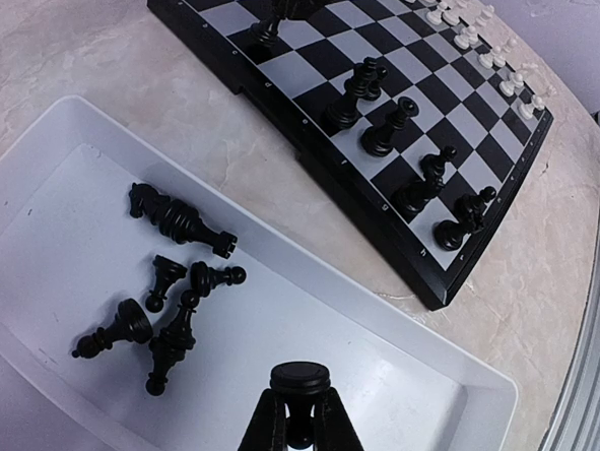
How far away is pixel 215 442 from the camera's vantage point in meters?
0.133

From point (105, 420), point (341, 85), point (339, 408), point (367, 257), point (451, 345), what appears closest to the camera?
point (339, 408)

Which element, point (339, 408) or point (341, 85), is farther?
point (341, 85)

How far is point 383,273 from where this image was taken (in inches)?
7.49

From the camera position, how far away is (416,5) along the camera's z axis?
29.3 cm

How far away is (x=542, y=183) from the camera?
275mm

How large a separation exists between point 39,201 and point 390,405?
8.03 inches

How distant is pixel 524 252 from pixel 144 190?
25.6 cm

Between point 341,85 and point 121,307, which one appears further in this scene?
point 341,85

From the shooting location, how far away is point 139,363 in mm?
136

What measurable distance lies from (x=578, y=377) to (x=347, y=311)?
0.220m

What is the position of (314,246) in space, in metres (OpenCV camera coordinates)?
(0.007, 0.011, 0.184)

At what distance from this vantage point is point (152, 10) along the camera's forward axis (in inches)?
8.34

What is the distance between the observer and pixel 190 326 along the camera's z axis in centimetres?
14.2

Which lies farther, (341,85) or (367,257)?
(341,85)

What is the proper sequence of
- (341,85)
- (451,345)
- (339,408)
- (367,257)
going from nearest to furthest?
(339,408) → (451,345) → (367,257) → (341,85)

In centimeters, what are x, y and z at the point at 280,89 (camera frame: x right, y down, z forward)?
(-1.1, -7.7, 19.5)

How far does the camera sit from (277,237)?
0.141 meters

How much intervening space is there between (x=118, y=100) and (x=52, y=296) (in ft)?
0.379

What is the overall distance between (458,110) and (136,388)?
0.268 m

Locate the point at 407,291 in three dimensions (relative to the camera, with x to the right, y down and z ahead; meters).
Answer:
(0.059, 0.036, 0.190)

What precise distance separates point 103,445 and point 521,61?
540 mm

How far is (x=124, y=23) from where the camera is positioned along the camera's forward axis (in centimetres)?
20.4
